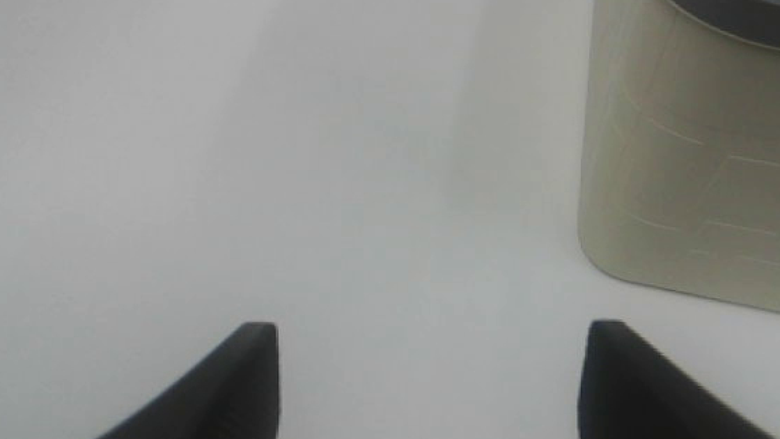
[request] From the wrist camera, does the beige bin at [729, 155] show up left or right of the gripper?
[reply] That's right.
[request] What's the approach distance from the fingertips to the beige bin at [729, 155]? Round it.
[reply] Around 18 cm to go.
